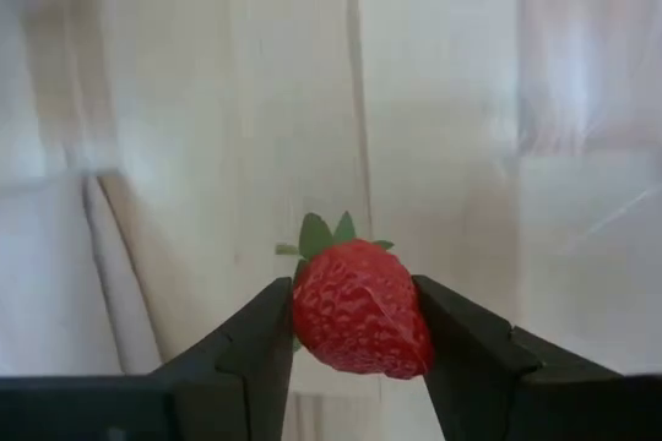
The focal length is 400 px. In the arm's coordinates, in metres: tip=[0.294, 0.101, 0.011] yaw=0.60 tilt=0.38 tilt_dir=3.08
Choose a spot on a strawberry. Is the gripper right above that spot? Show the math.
Strawberry: pixel (358, 308)
Where the gripper would land: (353, 291)
Error right in the picture ≈ 0.006 m
Error up in the picture ≈ 0.003 m
Picture right, in the arm's axes = (cos(yaw), sin(yaw)) = (cos(0.60), sin(0.60)) = (0.825, 0.565)
Picture up, in the arm's axes = (-sin(yaw), cos(yaw)) = (-0.565, 0.825)
Move = error right × picture right + error up × picture up = 0.006 × (0.825, 0.565) + 0.003 × (-0.565, 0.825) = (0.003, 0.006) m
Target = tip + move = (0.294, 0.101) + (0.003, 0.006) = (0.297, 0.107) m
Length of the move = √(0.003² + 0.006²) = 0.007 m
Lined up (within 0.02 m)? 0.007 < 0.02, so yes
